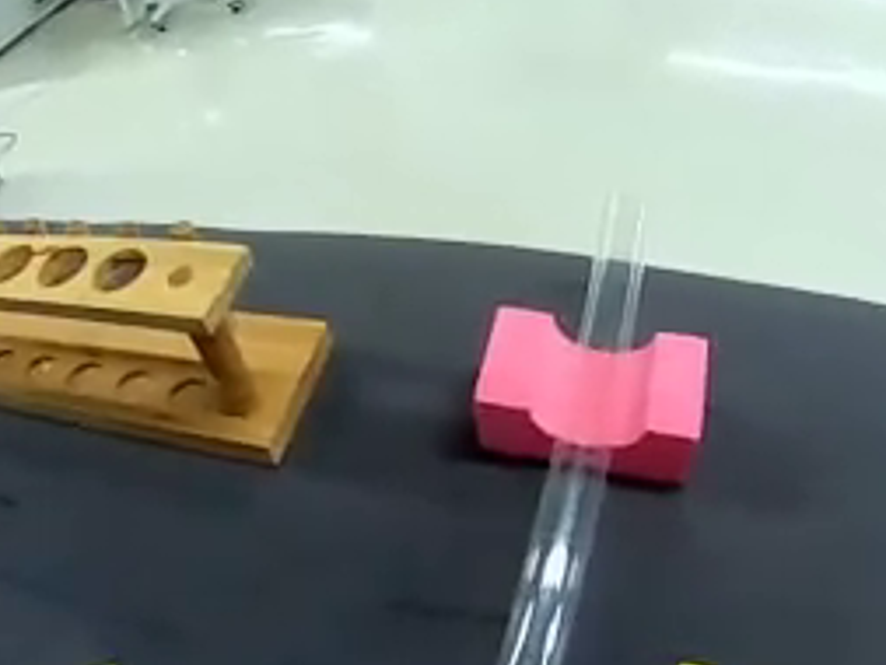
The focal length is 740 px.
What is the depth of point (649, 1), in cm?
232.4
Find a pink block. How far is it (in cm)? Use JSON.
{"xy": [548, 393], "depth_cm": 26.0}
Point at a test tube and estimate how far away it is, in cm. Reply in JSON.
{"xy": [562, 533], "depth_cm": 24.7}
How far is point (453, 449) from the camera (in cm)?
28.5
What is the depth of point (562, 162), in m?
1.724
